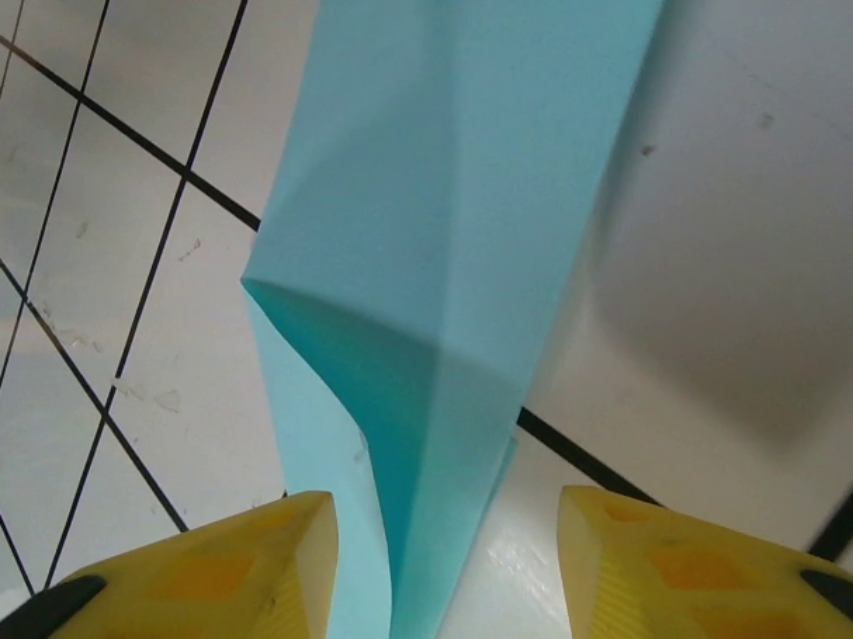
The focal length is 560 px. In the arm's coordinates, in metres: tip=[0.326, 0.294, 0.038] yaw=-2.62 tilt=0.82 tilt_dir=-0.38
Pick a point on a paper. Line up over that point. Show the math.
Paper: pixel (465, 96)
Where the gripper would land: (513, 494)
Error right in the image ≈ -0.005 m
Error up in the image ≈ 0.087 m
Image right, in the arm's axes = (cos(yaw), sin(yaw)) = (cos(-2.62), sin(-2.62)) = (-0.867, -0.498)
Image up, in the arm's axes = (-sin(yaw), cos(yaw)) = (0.498, -0.867)
Move = error right · image right + error up · image up = -0.005 · (-0.867, -0.498) + 0.087 · (0.498, -0.867) = (0.048, -0.073) m
New position = tip + move = (0.326, 0.294) + (0.048, -0.073) = (0.374, 0.221) m
Length of the move = √(0.048² + (-0.073)²) = 0.087 m
Already lined up (within 0.02 m)? 0.087 ≥ 0.02, so no
